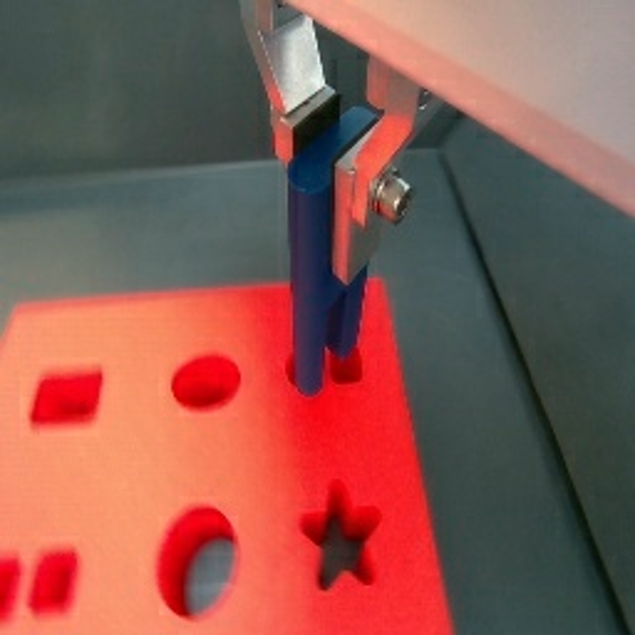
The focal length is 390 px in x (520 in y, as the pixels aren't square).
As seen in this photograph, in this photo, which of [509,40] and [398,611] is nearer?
[509,40]

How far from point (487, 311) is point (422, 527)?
16.6 cm

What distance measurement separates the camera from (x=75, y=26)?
0.980 ft

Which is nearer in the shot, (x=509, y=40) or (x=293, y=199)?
(x=509, y=40)

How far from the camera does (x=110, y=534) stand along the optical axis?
177mm

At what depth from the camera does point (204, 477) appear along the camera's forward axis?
0.190 m

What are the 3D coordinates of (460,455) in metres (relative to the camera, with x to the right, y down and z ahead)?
(0.096, 0.067, 0.248)

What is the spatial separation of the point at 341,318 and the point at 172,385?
99mm

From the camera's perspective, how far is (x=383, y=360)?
22.3 centimetres

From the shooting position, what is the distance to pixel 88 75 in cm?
31.9

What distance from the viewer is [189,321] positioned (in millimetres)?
232

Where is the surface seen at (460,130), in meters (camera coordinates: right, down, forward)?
(0.145, -0.136, 0.373)

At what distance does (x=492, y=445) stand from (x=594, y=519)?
5.9 cm

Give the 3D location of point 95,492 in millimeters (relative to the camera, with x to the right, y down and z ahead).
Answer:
(-104, 64, 186)

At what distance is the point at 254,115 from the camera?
0.356m

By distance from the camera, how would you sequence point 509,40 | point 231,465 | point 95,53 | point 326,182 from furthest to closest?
point 95,53, point 231,465, point 326,182, point 509,40

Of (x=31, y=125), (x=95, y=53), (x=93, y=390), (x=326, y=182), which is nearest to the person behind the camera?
(x=326, y=182)

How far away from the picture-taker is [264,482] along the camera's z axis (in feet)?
0.622

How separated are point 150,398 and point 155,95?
225 mm

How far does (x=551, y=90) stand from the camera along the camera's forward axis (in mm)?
61

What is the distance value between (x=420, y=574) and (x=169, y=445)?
0.129m

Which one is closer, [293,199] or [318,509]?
[293,199]

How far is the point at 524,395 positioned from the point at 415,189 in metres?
0.175
